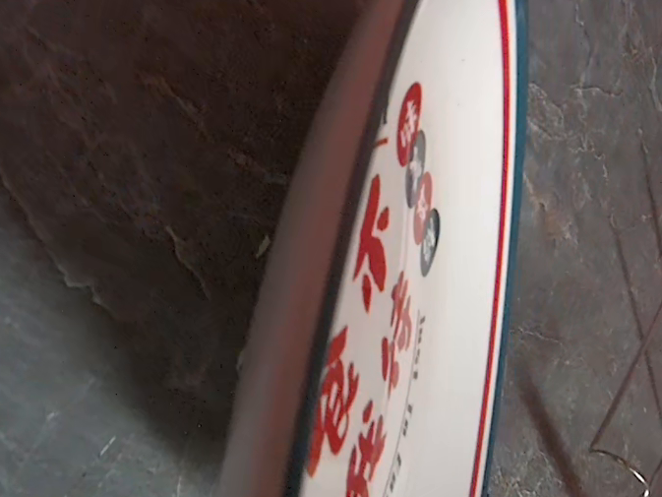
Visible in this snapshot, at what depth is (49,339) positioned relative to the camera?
0.427 ft

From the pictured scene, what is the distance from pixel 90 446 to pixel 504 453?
0.739ft

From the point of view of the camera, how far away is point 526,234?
289 millimetres

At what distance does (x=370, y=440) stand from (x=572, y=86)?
190 mm

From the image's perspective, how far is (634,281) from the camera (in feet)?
1.322

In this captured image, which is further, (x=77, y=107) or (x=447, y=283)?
(x=447, y=283)

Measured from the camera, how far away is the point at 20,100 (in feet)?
0.369

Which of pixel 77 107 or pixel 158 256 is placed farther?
pixel 158 256

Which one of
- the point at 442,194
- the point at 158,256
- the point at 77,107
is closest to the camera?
the point at 77,107

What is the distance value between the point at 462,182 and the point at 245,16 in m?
0.085

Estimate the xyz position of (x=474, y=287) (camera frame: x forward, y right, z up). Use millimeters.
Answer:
(224, 43, -10)

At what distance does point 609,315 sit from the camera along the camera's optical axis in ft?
1.265

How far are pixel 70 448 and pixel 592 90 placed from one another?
0.255m

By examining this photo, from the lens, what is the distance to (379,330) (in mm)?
153

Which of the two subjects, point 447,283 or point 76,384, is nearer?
point 76,384

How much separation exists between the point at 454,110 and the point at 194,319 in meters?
0.085

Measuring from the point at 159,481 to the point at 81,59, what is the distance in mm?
98

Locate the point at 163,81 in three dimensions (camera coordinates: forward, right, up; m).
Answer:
(0.133, -0.035, 0.033)

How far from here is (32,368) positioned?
0.425 ft

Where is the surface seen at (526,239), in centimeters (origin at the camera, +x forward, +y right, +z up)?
(29.0, 7.7, 0.5)

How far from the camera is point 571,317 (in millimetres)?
349

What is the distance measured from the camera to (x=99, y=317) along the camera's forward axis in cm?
13.7

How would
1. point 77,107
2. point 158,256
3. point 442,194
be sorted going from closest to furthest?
point 77,107
point 158,256
point 442,194
